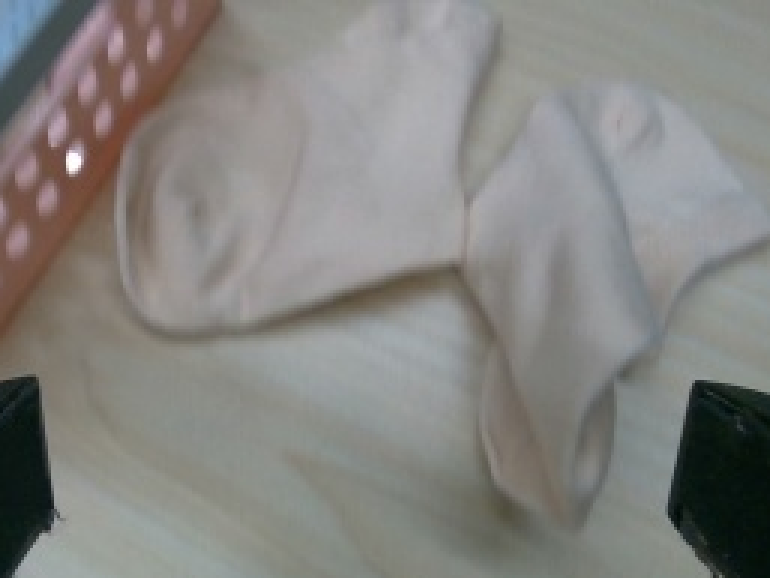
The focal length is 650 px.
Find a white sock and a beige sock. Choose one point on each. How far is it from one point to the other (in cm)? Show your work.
White sock: at (292, 202), depth ~ 21.0 cm
Beige sock: at (600, 190), depth ~ 17.9 cm
Gap in the image plane ~ 8.6 cm
Depth gap = 21.0 - 17.9 = 3.1 cm
Distance = sqrt(gap in the image plane**2 + depth gap**2) = sqrt(8.6**2 + 3.1**2) = 9.1 cm
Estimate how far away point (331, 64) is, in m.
0.224
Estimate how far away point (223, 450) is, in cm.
18.9
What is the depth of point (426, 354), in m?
0.196
